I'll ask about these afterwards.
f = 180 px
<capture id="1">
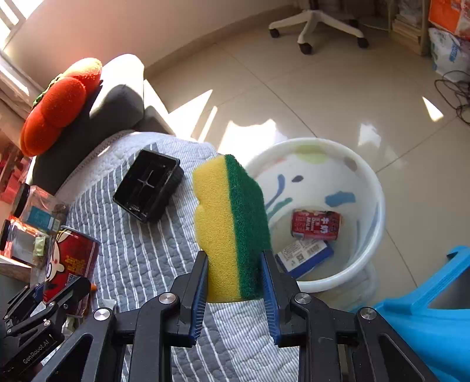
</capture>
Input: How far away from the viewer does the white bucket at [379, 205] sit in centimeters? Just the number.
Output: 16.1
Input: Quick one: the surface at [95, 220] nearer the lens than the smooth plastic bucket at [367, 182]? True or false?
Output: False
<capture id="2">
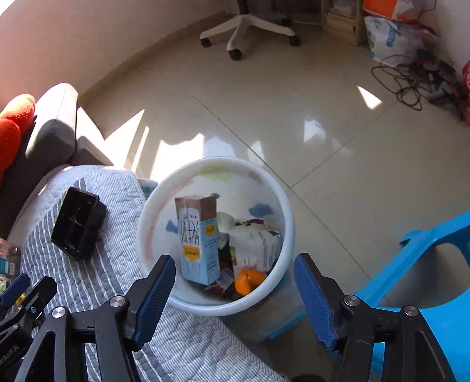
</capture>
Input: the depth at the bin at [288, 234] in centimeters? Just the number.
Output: 17.8
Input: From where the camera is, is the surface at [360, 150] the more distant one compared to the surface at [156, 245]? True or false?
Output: True
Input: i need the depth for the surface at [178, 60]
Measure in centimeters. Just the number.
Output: 108.1
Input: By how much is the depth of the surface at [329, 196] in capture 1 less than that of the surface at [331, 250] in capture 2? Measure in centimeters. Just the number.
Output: 16.9
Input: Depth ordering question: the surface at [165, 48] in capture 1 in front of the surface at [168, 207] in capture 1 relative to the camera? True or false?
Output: False
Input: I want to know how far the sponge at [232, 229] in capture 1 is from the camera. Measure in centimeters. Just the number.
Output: 9.0
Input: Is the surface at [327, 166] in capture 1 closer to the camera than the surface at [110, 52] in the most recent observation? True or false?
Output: True
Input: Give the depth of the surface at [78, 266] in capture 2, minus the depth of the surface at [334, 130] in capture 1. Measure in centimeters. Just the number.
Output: -30.7
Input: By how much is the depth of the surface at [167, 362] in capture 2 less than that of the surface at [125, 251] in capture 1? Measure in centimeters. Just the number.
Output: 13.4
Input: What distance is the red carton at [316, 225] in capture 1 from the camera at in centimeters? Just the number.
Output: 29.3
